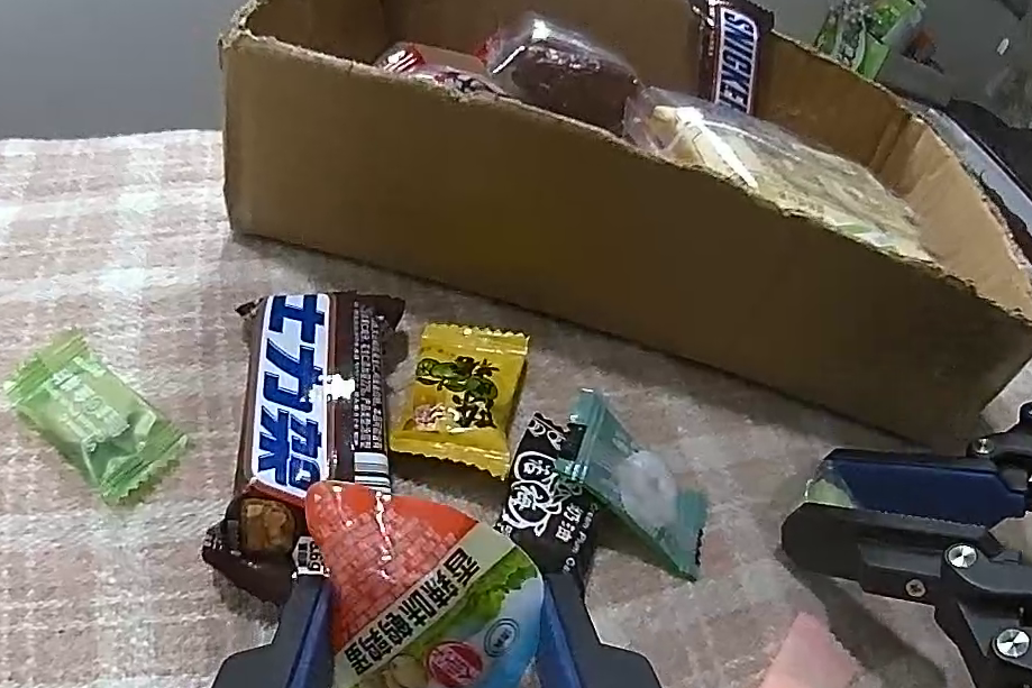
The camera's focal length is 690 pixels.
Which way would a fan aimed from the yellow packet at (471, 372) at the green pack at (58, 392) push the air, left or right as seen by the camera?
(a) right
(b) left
b
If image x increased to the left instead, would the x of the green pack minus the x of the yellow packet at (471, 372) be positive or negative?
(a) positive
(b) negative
a
